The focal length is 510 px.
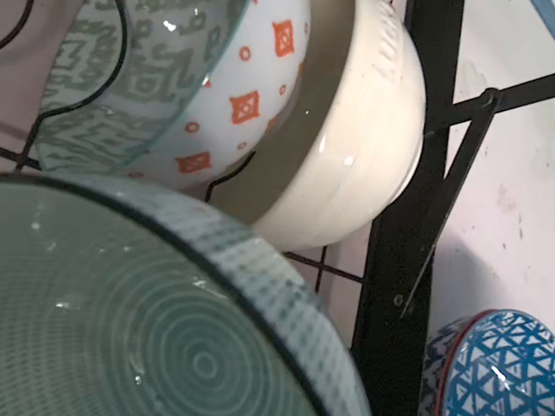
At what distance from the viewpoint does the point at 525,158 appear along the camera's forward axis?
1.498 feet

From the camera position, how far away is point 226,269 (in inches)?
2.99

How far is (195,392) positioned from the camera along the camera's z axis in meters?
0.142

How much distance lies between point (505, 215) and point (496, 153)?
5.2 cm

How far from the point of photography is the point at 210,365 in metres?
0.138

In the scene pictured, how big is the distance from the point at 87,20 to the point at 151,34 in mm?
25

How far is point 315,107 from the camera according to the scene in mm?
167

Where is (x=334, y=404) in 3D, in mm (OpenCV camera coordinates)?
(9, 26, 74)

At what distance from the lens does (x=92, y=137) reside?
0.208 metres

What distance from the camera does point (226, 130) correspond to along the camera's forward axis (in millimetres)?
152

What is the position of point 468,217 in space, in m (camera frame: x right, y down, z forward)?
(0.156, 0.007, 0.392)

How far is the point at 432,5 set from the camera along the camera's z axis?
0.308 metres

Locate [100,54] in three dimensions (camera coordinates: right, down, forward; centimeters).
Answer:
(-7.1, -6.1, 22.4)

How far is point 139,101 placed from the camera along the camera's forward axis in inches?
8.97
